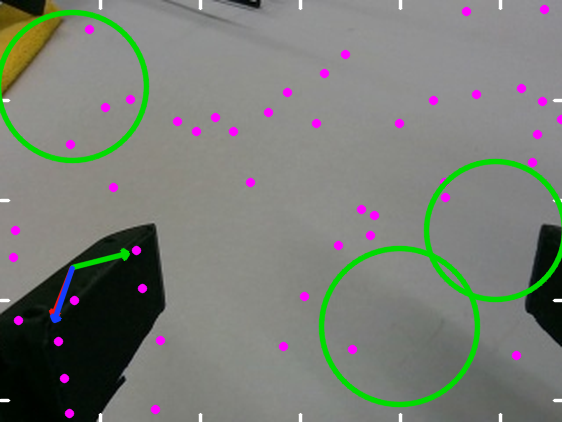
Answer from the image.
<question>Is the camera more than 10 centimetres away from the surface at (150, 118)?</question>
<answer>yes</answer>
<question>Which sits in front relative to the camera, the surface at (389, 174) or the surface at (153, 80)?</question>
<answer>surface at (389, 174)</answer>
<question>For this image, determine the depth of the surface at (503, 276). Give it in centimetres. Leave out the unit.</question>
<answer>13.8</answer>
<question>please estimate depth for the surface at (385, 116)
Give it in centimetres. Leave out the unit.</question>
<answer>20.3</answer>
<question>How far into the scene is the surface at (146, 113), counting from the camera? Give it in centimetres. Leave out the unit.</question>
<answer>25.8</answer>
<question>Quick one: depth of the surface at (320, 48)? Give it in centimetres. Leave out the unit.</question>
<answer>25.7</answer>
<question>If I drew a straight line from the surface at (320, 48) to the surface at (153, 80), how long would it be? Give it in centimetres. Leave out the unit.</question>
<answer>12.2</answer>
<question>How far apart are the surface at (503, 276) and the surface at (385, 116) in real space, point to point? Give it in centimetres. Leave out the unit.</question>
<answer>10.3</answer>
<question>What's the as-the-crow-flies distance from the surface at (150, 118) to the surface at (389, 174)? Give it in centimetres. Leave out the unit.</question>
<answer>16.0</answer>
